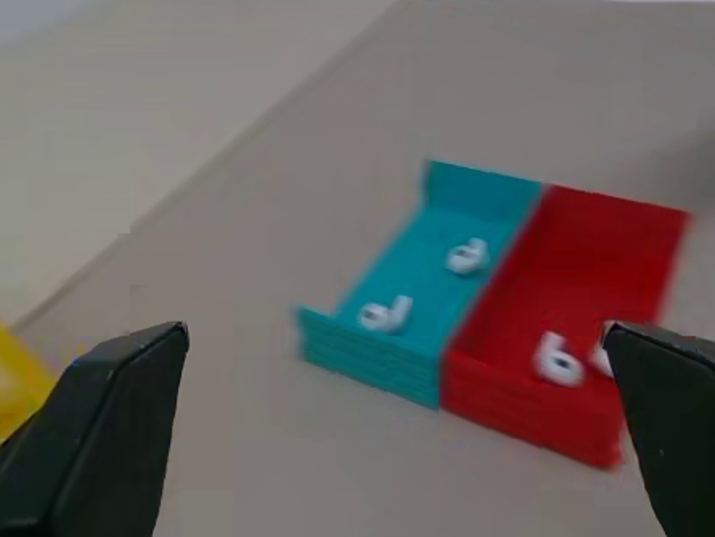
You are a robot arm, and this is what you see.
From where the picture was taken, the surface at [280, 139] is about 18.5 inches away.
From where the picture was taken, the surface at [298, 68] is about 22.8 inches away.
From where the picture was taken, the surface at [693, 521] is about 3.1 inches away.
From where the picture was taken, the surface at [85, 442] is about 2.5 inches away.
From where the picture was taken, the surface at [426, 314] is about 12.0 inches away.
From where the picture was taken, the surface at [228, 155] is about 17.9 inches away.
